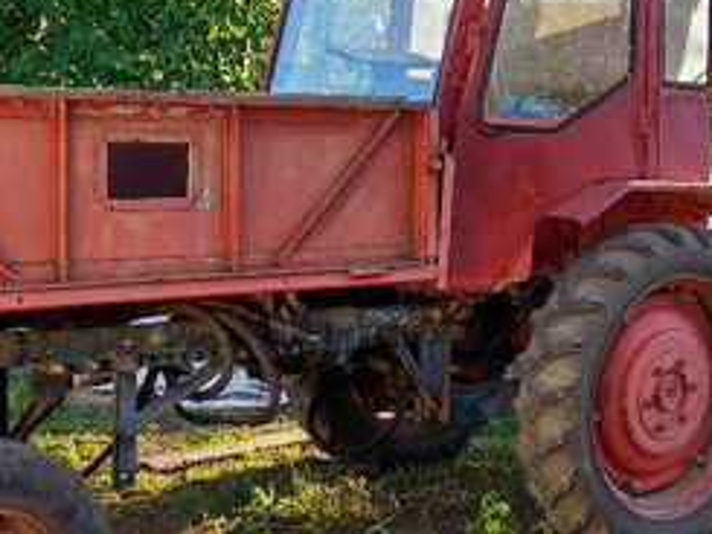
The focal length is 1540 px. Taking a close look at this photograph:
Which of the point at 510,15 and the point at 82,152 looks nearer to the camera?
the point at 82,152

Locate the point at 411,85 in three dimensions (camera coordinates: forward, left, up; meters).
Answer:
(5.47, -0.20, 0.65)

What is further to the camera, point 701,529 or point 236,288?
point 701,529

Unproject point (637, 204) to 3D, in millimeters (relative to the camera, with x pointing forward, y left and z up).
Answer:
(5850, -1077, 239)

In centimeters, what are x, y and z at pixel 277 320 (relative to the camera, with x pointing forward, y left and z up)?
(509, 26, -18)

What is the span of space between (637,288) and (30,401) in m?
2.15

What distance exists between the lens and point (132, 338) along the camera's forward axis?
4.75 metres

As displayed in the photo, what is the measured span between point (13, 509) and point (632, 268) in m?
2.39

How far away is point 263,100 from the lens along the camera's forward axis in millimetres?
4541

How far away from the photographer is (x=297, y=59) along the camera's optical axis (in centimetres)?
603

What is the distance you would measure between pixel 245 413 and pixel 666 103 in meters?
1.99

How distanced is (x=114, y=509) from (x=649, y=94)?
8.57 ft

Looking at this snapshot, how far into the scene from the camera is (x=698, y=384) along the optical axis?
5.89 meters

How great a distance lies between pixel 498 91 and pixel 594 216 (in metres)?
0.56

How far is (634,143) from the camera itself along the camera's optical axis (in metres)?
5.76

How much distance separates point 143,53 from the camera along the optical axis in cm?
875

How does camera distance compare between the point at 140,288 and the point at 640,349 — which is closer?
the point at 140,288

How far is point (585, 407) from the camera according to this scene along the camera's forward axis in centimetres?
534

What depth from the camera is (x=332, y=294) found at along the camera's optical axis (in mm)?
5406

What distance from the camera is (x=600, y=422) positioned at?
18.5ft

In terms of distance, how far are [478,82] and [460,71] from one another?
7cm
